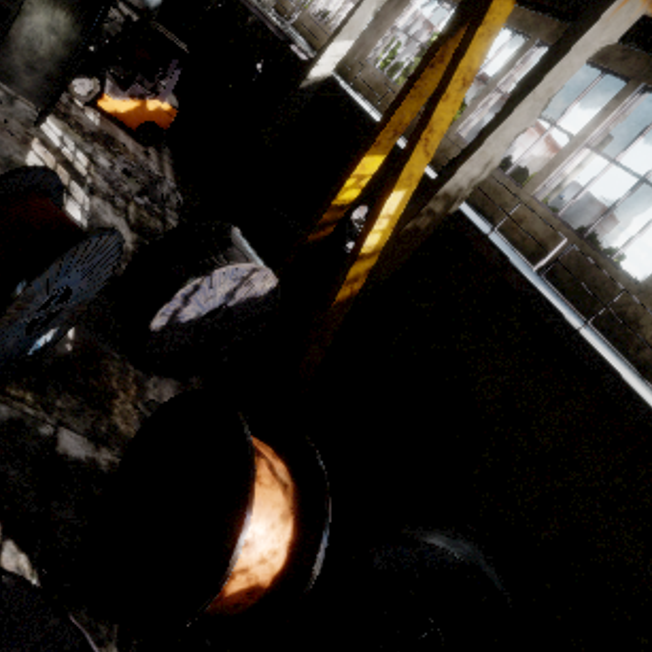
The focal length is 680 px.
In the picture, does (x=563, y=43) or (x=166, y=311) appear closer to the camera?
(x=166, y=311)

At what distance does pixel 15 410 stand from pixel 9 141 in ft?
22.4

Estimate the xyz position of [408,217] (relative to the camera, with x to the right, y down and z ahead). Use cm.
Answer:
(123, -169, 1165)

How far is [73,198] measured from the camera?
38.2 feet

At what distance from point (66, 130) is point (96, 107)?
3.09 m

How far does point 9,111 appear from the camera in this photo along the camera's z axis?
12.6m

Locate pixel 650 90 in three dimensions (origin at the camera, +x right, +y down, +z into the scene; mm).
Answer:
(5727, -4151, 13875)

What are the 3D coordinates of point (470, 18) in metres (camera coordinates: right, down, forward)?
(1.86, -4.16, 10.29)

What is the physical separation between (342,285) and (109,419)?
430cm

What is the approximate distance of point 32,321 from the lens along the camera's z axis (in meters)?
6.63

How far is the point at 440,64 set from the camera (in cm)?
1064

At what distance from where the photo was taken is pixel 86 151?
1389 centimetres

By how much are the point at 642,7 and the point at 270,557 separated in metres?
9.49

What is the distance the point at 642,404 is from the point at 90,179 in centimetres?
1014

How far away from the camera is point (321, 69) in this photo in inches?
744

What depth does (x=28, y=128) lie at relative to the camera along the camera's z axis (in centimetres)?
1263

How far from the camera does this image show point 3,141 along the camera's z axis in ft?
37.3

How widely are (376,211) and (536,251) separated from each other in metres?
4.61

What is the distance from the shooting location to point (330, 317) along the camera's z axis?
34.8 ft
